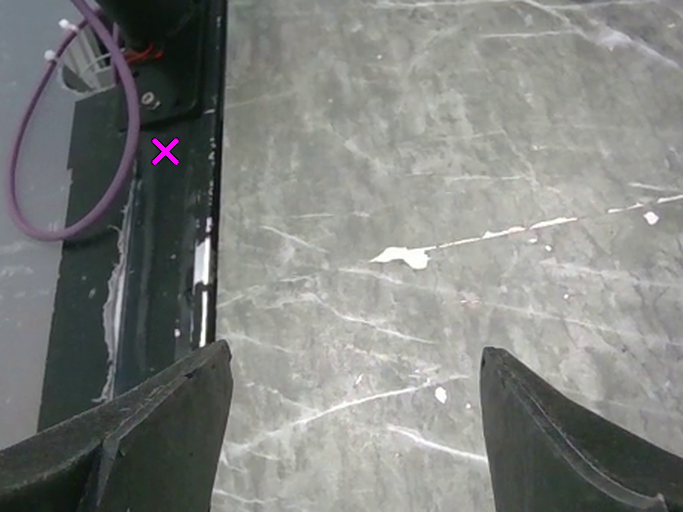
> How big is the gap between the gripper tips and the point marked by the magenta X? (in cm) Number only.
36.1
